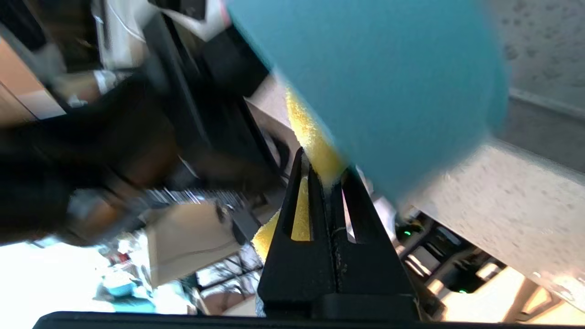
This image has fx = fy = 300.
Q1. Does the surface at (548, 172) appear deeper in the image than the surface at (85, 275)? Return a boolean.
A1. False

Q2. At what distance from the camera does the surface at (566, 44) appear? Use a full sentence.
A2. Relative to the camera, the surface at (566, 44) sits at a depth of 15.2 in.

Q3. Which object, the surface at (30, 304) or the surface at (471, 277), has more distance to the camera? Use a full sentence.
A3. In terms of distance to the camera, between the surface at (30, 304) and the surface at (471, 277) the larger belongs to the surface at (30, 304).

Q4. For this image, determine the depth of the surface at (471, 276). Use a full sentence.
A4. In this image, the depth of the surface at (471, 276) is roughly 39.8 in.

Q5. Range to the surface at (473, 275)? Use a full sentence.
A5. The distance from the camera to the surface at (473, 275) is 39.5 in.

